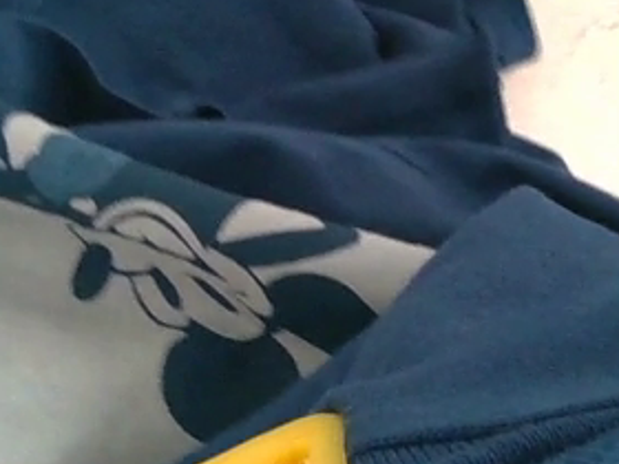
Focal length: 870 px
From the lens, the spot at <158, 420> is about 0.246 m away.
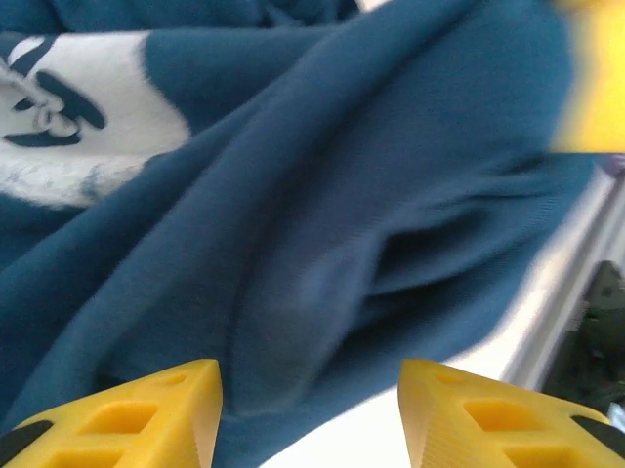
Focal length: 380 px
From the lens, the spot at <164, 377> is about 0.080 m away.
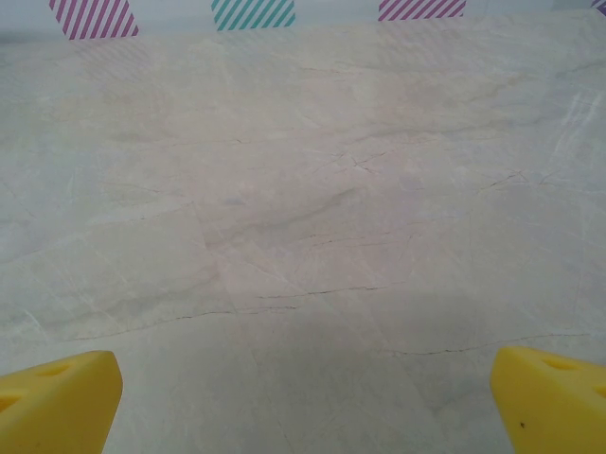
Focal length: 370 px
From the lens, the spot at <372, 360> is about 0.161 m away.
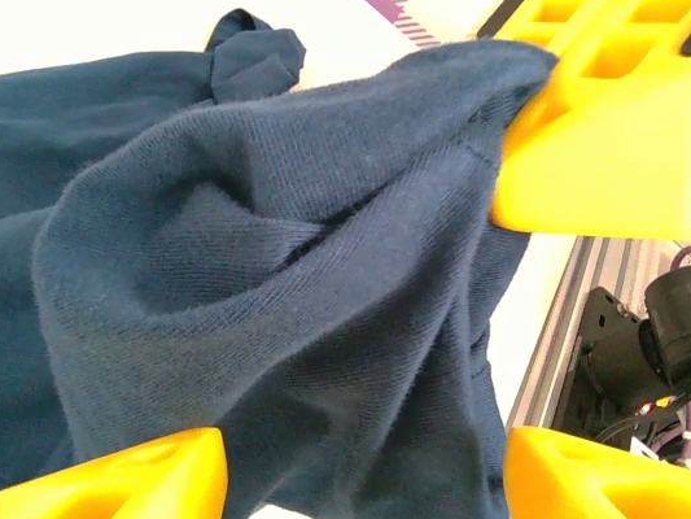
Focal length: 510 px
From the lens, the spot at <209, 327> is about 0.078 m away.
